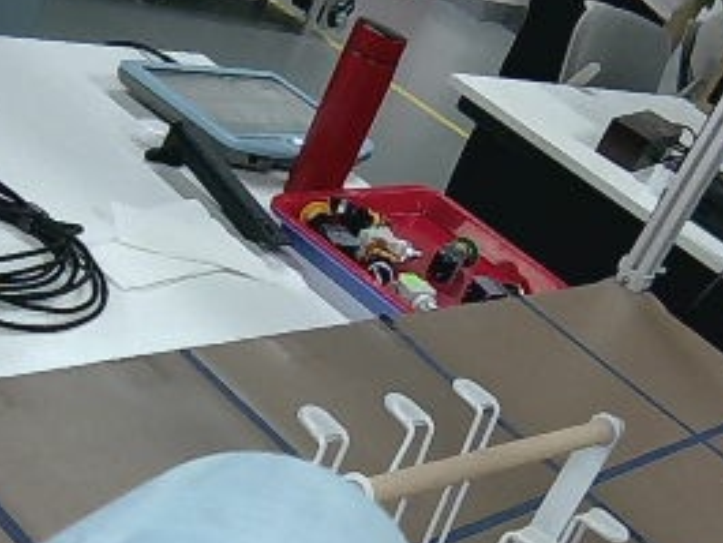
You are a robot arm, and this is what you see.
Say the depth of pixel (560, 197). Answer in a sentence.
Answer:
The camera is 2.26 m from pixel (560, 197).
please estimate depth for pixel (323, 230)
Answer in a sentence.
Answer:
It's 1.38 m away.
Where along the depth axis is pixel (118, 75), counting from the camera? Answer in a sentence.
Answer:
Its depth is about 1.57 m.
